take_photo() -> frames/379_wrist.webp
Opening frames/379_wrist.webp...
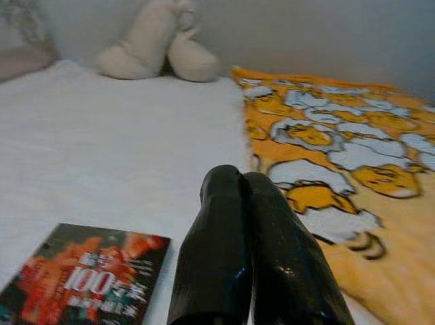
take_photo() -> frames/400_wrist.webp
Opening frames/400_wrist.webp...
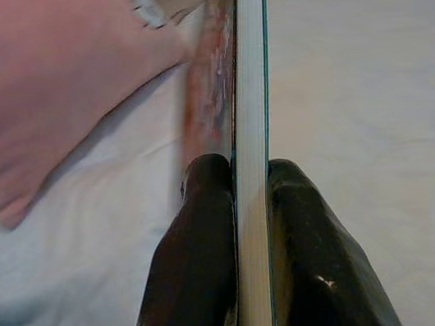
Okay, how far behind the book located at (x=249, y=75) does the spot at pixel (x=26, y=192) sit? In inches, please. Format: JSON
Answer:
{"estimate_in": 9.4}
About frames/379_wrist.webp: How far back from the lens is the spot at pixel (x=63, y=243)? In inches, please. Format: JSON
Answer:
{"estimate_in": 12.5}
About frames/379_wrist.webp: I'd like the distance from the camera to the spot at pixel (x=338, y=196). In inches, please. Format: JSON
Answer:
{"estimate_in": 17.4}
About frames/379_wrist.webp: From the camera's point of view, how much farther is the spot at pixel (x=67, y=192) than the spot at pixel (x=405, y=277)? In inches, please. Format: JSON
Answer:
{"estimate_in": 5.0}
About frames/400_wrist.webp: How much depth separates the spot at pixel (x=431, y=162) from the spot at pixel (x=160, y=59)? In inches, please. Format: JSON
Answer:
{"estimate_in": 6.8}
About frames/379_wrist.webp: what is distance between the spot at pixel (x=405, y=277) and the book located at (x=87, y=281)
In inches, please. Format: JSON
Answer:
{"estimate_in": 13.2}
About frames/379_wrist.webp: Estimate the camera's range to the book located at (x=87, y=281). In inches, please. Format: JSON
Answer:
{"estimate_in": 10.9}
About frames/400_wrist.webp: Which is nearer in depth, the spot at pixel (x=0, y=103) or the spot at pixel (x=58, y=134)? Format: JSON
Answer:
{"estimate": "spot at pixel (x=0, y=103)"}
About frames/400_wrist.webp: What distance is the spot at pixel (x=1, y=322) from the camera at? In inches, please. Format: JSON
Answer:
{"estimate_in": 11.2}
